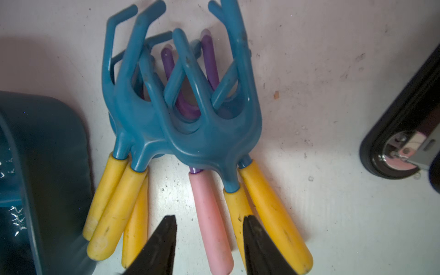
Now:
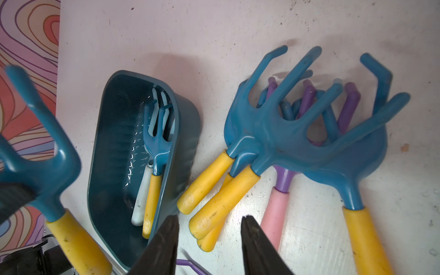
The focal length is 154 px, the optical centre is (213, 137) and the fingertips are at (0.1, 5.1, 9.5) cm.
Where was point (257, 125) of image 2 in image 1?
[122, 117]
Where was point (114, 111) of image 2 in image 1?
out of view
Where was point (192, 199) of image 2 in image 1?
[96, 222]
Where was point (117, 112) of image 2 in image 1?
out of view
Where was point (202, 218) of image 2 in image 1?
[96, 238]
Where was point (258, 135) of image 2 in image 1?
[127, 127]
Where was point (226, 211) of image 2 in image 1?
[121, 220]
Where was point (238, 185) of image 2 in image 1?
[123, 190]
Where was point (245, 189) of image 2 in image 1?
[134, 191]
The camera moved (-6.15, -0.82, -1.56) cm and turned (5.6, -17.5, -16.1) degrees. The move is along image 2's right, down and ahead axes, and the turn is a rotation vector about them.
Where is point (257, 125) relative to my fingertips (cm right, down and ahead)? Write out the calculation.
In image 1: (122, 117)
Lens distortion: small
With the camera's turn undone = (122, 117) rotated by (-5.6, 17.5, 16.1) degrees = (183, 118)
Disparity in x = 183 - 257 = -74 px
Pixels from centre = 183 - 213 = -30 px
Depth = (focal length * move right - pixels from centre * move ahead) / disparity = (154 * (-6.15) - (-30) * (-1.56)) / (-74) = (-947.1 - 46.8) / (-74) = -993.9 / (-74) = 13.4 cm
Right of the camera = (x - centre x) * depth / focal length = (257 - 213) * 13.4 / 154 = 3.8 cm
Down from the camera = (y - centre y) * depth / focal length = (125 - 137) * 13.4 / 154 = -1.0 cm
From the fingertips = (right, down, depth) - fingertips = (3.8, -1.0, 13.4) - (0.1, 5.1, 9.5) = (3.7, -6.1, 3.9) cm
Would the fingertips close on that exact spot? no
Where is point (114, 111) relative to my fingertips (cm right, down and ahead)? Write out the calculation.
In image 1: out of view, so can't triangulate
Depth by eye ≈ 26.4 cm
Right of the camera ≈ -16.9 cm
Down from the camera ≈ -4.1 cm
From the fingertips = (right, down, depth) - fingertips = (-16.9, -4.1, 26.4) - (0.1, 5.1, 9.5) = (-17.0, -9.2, 16.9) cm
Would the fingertips close on that exact spot? no
